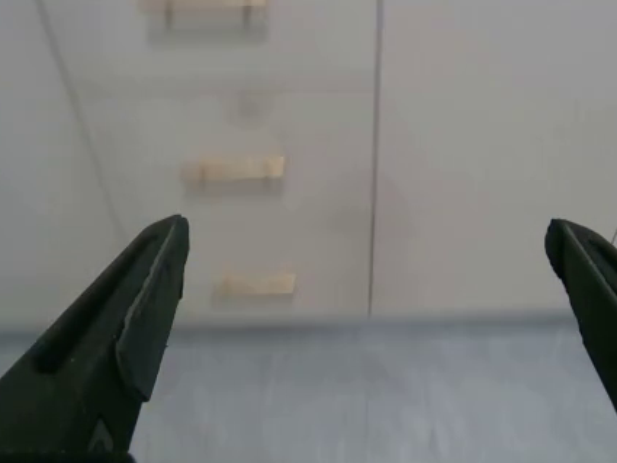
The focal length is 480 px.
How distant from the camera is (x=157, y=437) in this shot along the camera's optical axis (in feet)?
2.750

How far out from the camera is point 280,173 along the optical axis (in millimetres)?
737

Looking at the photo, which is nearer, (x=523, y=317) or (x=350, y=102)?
(x=350, y=102)

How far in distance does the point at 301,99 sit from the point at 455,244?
1.251 ft

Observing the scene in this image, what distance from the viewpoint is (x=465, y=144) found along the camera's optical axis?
0.719 metres

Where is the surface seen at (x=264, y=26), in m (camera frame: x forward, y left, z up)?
(0.611, 0.055, 0.260)

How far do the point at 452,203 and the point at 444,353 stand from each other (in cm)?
32.7

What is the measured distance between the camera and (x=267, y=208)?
777 millimetres

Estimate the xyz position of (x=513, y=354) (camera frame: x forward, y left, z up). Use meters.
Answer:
(0.916, -0.408, -0.246)

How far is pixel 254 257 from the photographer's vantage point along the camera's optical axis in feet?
2.761

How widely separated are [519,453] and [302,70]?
2.293ft

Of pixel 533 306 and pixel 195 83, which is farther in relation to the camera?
pixel 533 306

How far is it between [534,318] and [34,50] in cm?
99.9

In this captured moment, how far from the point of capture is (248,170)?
735 millimetres

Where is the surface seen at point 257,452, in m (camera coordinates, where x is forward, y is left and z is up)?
(0.803, 0.087, -0.376)

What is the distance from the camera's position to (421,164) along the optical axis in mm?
736

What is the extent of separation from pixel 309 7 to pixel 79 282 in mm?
616

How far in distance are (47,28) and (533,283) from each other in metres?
0.894

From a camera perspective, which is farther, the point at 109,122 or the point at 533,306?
the point at 533,306

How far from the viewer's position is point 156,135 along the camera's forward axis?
0.700 m

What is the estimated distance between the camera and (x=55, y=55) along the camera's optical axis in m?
0.633
